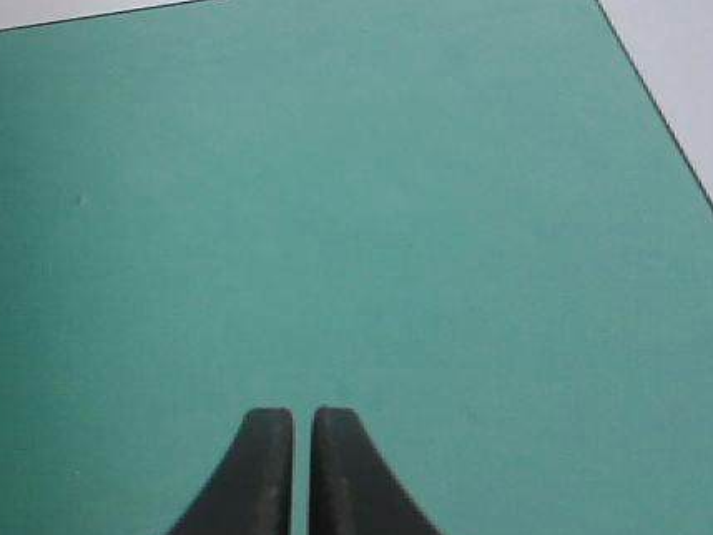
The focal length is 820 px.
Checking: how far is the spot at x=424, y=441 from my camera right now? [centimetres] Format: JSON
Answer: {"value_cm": 35.1}
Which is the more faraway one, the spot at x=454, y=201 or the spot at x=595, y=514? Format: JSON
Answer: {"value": "spot at x=454, y=201"}
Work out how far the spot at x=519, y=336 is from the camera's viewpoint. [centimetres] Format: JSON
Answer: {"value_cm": 37.6}
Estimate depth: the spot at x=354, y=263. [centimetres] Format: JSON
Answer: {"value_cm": 39.7}
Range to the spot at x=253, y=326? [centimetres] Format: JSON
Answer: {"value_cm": 37.9}
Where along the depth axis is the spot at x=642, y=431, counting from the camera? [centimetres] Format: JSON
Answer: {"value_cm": 35.3}
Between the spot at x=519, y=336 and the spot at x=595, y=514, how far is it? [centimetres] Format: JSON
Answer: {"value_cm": 8.0}
